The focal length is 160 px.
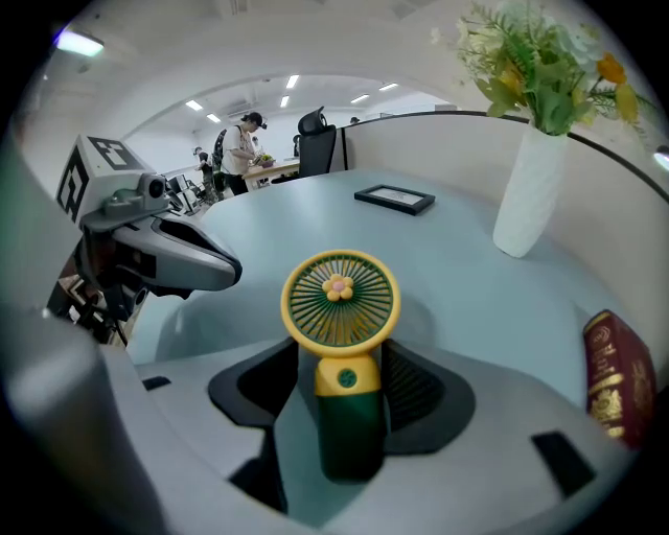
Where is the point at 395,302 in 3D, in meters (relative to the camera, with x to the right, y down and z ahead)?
(0.034, 0.023, 0.092)

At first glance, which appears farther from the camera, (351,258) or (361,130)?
(361,130)

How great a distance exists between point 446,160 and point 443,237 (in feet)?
1.374

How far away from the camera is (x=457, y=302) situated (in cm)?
13.2

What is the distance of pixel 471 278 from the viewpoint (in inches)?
5.93

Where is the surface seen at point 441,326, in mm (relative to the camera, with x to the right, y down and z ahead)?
(87, 54, 117)

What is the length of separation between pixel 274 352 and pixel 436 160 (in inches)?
26.57

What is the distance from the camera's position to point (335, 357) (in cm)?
7.5

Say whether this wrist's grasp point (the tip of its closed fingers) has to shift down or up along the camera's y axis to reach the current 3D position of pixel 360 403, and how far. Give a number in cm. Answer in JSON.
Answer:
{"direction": "down", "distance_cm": 1.7}

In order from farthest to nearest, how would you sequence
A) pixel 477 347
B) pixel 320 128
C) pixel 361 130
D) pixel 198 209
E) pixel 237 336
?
pixel 198 209 → pixel 320 128 → pixel 361 130 → pixel 237 336 → pixel 477 347

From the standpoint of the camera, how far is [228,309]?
148mm

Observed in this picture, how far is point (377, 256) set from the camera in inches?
7.63

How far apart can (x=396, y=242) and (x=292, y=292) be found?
0.166m

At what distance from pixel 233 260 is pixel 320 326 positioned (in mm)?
94

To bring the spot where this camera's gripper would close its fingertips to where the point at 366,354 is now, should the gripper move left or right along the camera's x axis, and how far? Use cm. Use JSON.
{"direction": "right", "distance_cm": 2.1}

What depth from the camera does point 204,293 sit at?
169 millimetres

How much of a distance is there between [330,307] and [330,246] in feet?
0.450

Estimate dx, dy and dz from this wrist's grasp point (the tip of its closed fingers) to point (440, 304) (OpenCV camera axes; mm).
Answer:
(103, -15, 27)

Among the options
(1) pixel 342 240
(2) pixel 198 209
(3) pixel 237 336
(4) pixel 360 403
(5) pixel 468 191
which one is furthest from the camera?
(2) pixel 198 209

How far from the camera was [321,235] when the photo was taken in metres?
0.244

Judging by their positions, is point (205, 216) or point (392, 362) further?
point (205, 216)

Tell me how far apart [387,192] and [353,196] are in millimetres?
83

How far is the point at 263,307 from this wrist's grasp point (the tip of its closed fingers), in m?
0.083

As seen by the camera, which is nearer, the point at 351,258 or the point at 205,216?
the point at 351,258

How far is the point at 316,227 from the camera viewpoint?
26.7 centimetres

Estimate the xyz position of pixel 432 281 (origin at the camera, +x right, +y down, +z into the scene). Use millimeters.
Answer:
(99, 19, 155)

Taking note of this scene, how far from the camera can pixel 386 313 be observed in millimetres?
89
